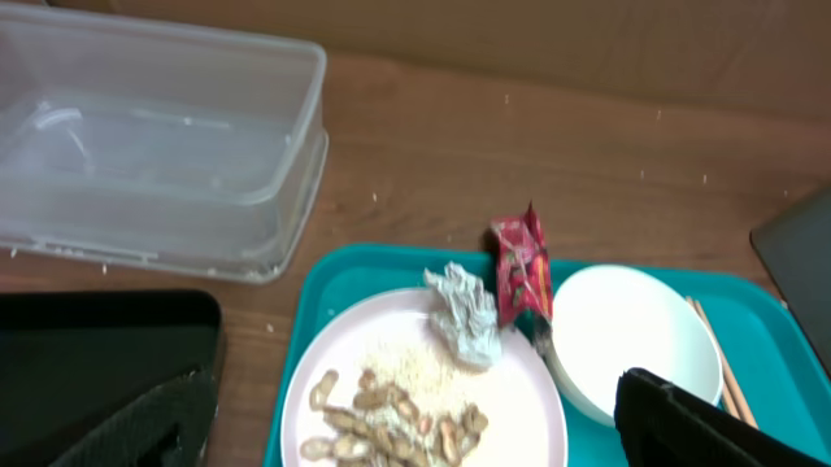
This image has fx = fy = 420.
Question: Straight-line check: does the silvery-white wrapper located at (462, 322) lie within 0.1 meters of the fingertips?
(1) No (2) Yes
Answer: 1

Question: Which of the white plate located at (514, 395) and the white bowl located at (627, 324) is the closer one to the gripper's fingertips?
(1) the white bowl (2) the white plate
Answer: 2

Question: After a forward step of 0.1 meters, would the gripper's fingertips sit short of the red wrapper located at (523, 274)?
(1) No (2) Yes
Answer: 2

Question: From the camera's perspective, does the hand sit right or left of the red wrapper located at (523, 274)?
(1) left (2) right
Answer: 1

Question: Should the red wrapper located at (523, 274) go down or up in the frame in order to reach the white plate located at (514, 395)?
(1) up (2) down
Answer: 2

